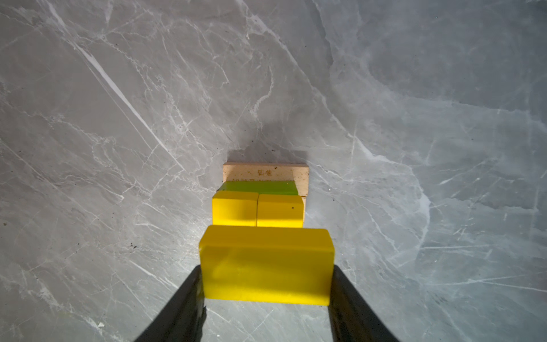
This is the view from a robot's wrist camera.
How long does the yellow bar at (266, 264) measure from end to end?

I'd guess 5.9 centimetres.

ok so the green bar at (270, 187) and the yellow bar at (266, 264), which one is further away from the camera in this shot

Looks like the green bar.

